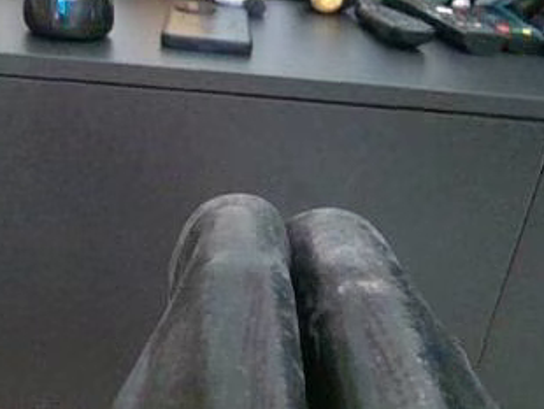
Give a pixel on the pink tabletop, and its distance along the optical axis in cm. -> no pink tabletop visible
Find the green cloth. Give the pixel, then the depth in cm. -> green cloth not visible
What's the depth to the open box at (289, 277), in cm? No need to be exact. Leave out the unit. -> not visible
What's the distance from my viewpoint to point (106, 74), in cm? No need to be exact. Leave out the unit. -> 53
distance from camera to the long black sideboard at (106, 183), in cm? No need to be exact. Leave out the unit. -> 56
